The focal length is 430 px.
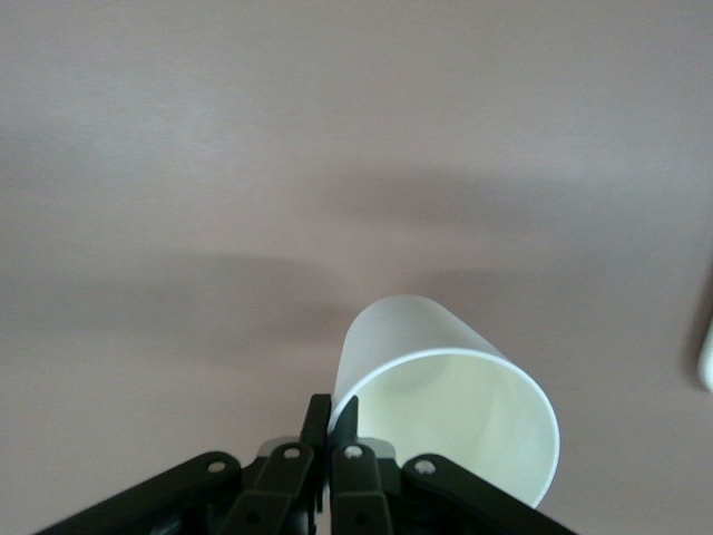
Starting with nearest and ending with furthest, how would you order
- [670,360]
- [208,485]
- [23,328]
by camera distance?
[208,485], [23,328], [670,360]

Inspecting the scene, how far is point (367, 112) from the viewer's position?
26.8 centimetres

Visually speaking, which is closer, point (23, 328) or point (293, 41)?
point (293, 41)

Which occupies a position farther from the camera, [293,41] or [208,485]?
[293,41]

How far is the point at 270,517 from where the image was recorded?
8.6cm

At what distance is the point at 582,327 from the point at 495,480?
0.660 feet

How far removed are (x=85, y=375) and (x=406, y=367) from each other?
0.729 ft

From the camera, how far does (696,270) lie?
1.035ft

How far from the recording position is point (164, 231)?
27.5 centimetres

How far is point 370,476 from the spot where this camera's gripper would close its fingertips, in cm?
6.0

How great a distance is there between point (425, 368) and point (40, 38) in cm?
28.2

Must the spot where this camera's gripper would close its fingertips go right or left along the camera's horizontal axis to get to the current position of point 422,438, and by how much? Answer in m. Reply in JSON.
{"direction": "right", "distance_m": 0.039}

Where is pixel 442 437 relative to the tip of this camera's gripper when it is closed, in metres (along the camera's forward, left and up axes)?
(0.025, -0.047, -0.010)

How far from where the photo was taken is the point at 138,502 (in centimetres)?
9.6

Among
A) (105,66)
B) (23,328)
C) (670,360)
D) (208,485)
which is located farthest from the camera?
(670,360)

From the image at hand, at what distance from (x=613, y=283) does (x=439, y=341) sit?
23.5 centimetres

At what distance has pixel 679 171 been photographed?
0.971 feet

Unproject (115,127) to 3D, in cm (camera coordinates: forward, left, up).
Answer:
(25.7, 14.7, 8.7)

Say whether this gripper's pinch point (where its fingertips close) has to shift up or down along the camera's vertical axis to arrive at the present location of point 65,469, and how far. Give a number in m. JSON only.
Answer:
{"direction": "down", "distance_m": 0.080}

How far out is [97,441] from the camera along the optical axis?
30.6 centimetres

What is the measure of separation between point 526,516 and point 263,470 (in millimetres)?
62

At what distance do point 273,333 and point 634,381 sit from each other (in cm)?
27.9

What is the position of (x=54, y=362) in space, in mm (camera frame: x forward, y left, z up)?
(289, 207, -61)

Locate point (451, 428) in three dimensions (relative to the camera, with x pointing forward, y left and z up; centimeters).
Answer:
(19.0, -4.0, -6.9)

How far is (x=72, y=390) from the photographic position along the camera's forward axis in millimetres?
295

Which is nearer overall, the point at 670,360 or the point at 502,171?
the point at 502,171

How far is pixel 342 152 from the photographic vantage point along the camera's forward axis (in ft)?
0.895
